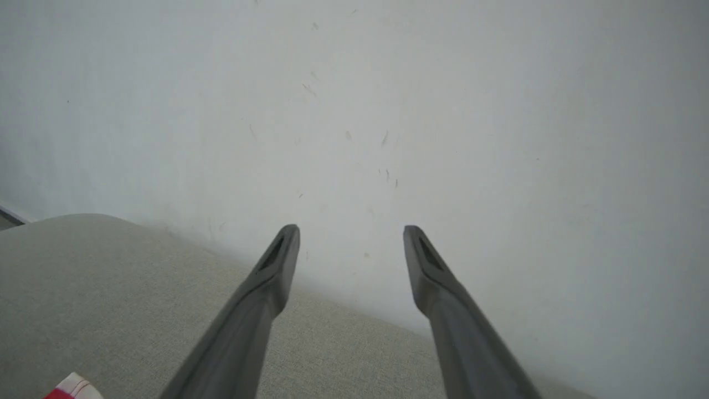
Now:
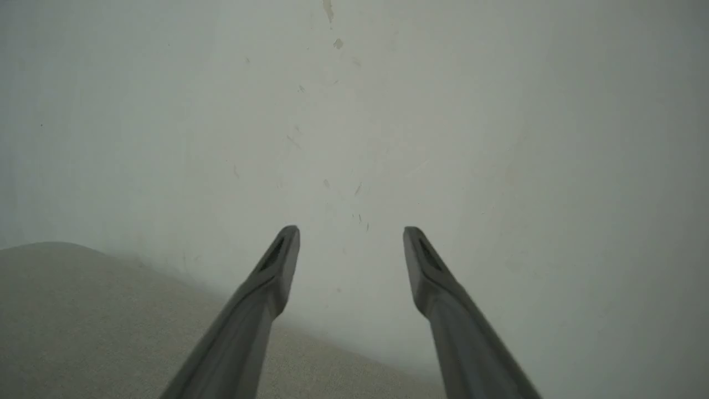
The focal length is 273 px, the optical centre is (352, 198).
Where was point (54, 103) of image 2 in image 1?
[74, 75]
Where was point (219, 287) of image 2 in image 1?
[245, 253]
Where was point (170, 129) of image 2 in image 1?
[183, 90]
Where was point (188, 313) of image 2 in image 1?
[209, 277]
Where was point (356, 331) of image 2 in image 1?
[387, 298]
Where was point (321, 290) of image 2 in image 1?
[347, 255]
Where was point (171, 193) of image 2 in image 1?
[191, 159]
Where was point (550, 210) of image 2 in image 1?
[625, 154]
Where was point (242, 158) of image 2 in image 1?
[257, 115]
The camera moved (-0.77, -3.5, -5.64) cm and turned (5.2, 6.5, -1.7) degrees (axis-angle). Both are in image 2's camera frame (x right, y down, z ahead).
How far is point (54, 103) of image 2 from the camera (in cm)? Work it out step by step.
Match in image 1: (74, 75)
Lens distortion: too large to triangulate
Depth: about 67.6 cm
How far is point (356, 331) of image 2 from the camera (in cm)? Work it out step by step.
Match in image 1: (387, 298)
Lens distortion: small
Without the rotation = (387, 298) rotated by (-5.2, -6.5, 1.7) degrees = (353, 327)
Parallax in y = 327 - 331 = -4 px, too small to triangulate
Depth: about 57.1 cm
